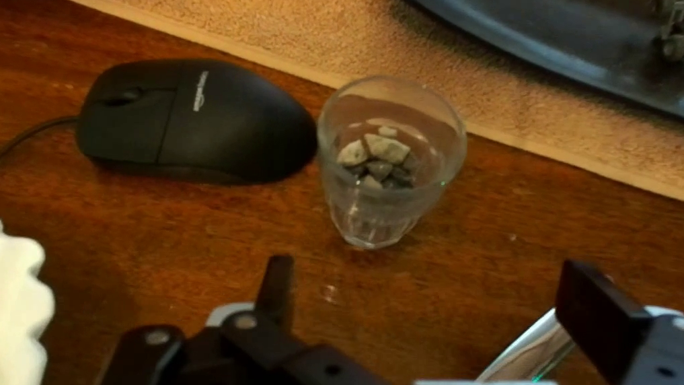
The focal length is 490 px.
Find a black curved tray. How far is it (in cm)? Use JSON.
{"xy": [577, 24], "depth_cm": 27.4}
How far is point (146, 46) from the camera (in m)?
0.27
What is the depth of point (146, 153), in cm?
20.8
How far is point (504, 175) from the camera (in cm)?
24.0
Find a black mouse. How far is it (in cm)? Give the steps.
Location: (188, 120)
Edges: (193, 180), (201, 60)
Apparent span = √((201 - 193)² + (180 - 60)²) = 120 px
True span ≈ 5.5 cm
Distance from the camera = focal length × true span / apparent span = 490 × 5.5 / 120 = 22.5 cm
